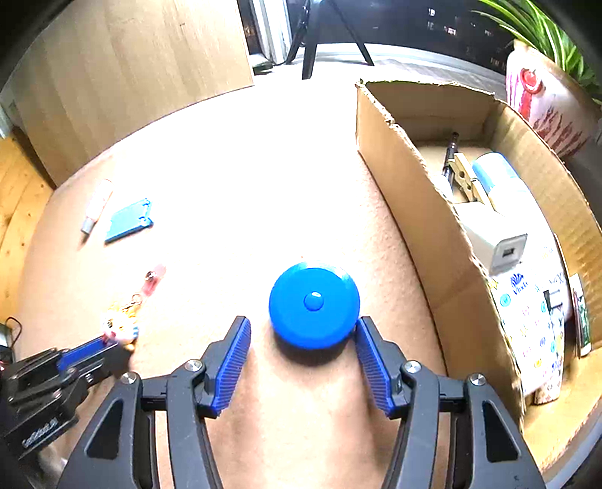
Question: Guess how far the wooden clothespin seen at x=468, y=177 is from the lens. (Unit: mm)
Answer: About 131mm

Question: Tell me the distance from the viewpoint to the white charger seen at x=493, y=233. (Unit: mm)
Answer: About 88mm

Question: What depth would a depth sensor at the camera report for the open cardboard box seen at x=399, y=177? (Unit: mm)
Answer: About 119mm

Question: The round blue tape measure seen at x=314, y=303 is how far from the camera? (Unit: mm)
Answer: About 120mm

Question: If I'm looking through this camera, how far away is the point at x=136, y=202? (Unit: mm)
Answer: About 191mm

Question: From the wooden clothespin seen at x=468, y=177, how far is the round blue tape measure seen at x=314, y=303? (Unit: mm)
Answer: About 144mm

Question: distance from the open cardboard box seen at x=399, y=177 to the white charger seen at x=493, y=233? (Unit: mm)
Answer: About 62mm

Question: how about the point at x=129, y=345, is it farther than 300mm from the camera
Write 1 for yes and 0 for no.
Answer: 0

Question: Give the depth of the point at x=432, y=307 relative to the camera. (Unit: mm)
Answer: About 118mm

